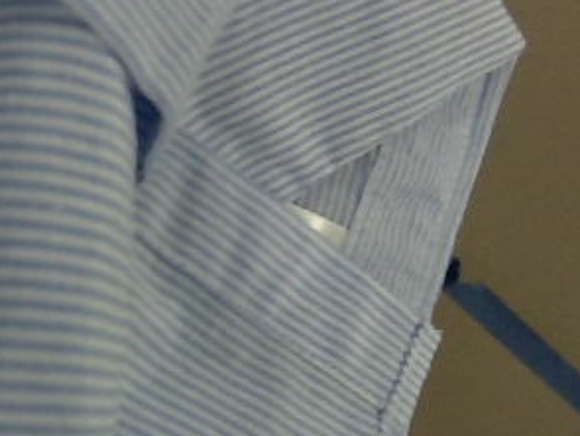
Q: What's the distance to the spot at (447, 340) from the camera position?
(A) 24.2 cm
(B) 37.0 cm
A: (A) 24.2 cm
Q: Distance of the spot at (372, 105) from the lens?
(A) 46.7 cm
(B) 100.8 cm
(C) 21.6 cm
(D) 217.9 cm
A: (C) 21.6 cm
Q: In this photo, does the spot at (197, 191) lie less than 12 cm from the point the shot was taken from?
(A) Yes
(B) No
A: (B) No
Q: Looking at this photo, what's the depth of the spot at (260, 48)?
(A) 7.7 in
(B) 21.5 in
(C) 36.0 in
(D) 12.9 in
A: (A) 7.7 in
